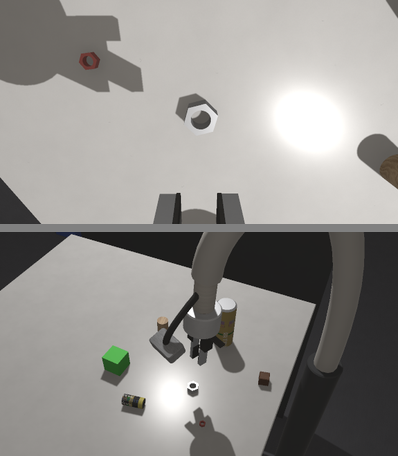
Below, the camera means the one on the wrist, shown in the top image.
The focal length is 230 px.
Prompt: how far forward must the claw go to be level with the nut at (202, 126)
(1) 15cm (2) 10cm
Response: 2

